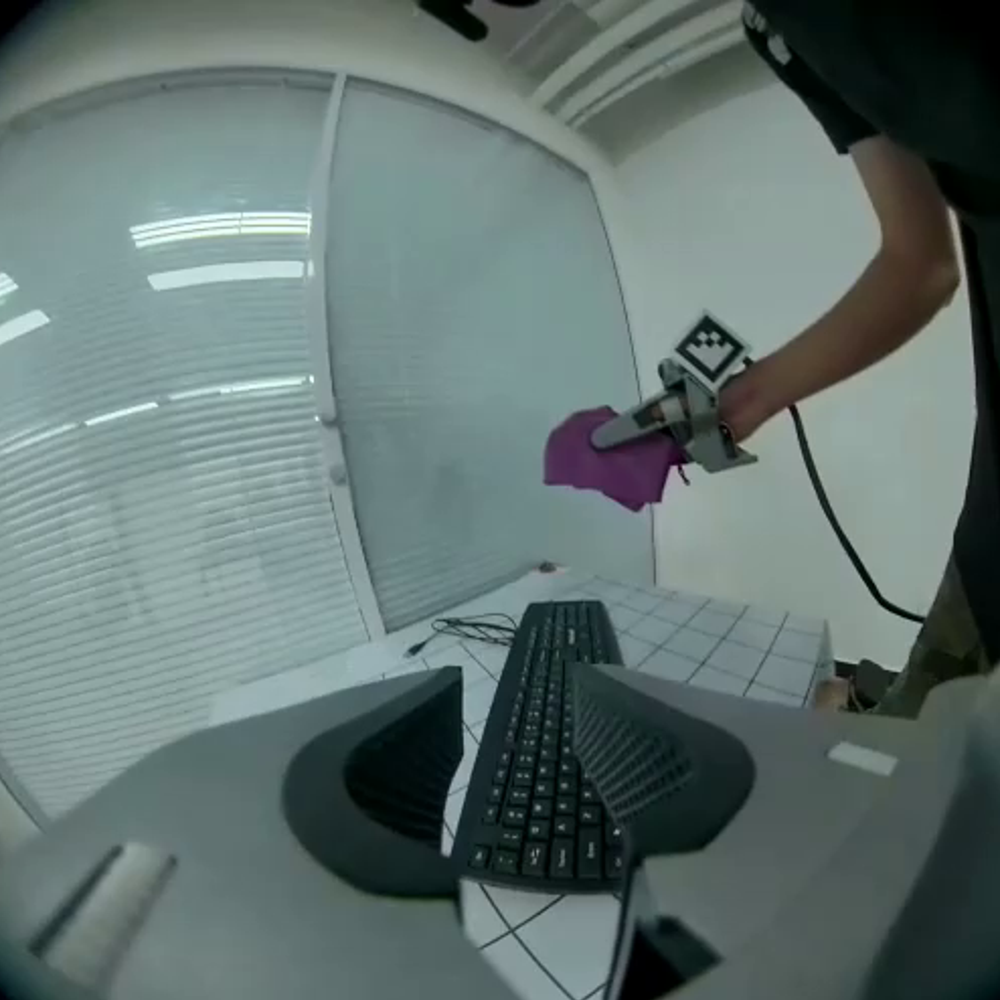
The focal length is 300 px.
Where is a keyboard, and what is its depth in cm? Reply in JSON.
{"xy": [549, 800], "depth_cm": 19.1}
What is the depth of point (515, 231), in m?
0.738
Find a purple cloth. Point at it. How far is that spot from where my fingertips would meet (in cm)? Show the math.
Where the fingertips would meet: pixel (538, 657), depth ~ 11.0 cm
Purple cloth: pixel (630, 472), depth ~ 35.2 cm
Ahead = object depth - fingertip depth = 35.2 - 11.0 = 24.2 cm
Right of the fingertips ~ 12.7 cm
Down from the fingertips ~ -10.6 cm
Distance = sqrt(ahead**2 + right**2 + down**2) = sqrt(24.2**2 + 12.7**2 + (-10.6)**2) = 29.3 cm
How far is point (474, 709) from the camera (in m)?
0.339
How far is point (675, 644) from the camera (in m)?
0.393
